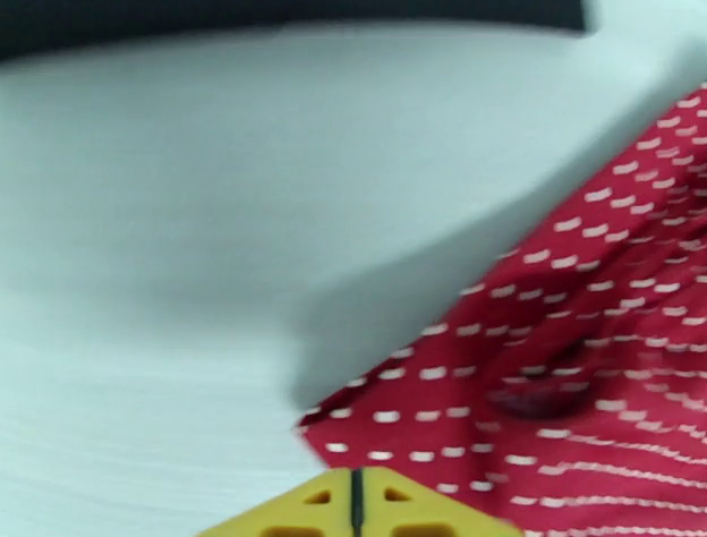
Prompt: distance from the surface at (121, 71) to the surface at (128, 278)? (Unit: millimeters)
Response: 67 mm

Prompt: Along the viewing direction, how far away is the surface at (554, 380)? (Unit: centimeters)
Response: 14.3 cm

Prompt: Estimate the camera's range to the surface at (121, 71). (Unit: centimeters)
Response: 13.1 cm

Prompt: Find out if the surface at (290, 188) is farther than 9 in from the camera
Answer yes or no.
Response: no

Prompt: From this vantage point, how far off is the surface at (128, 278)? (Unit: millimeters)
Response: 135 mm

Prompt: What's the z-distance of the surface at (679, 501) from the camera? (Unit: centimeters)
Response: 15.8 cm

